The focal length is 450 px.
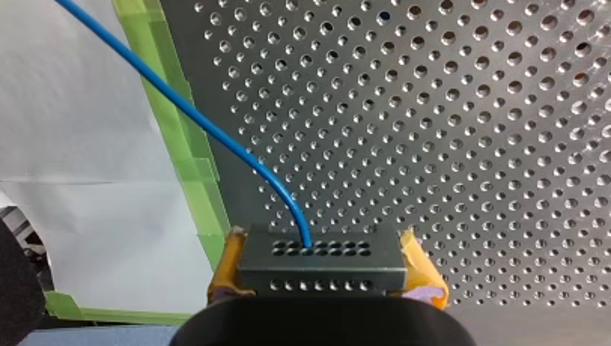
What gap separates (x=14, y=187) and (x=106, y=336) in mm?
232

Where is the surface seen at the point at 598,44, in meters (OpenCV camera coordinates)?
(0.182, -0.080, 0.283)

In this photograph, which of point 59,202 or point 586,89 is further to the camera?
point 59,202

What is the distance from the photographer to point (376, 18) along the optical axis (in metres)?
0.309

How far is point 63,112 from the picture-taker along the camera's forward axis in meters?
0.440

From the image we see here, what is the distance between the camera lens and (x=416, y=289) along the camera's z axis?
4.43 inches

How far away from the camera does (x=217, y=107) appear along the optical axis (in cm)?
37.9

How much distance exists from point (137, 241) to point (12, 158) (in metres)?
0.166

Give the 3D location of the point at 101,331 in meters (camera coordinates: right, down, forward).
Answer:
(-0.278, 0.217, 0.620)

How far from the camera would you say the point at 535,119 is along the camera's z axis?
1.043 ft

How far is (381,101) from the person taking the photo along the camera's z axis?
1.113 feet

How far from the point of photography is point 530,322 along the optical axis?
42.2 centimetres

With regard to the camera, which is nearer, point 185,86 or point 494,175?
point 494,175

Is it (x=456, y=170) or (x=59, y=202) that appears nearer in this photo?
(x=456, y=170)

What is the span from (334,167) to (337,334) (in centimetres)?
30.9

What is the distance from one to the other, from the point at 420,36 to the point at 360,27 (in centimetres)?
4.1

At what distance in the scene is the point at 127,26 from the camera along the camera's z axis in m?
0.359
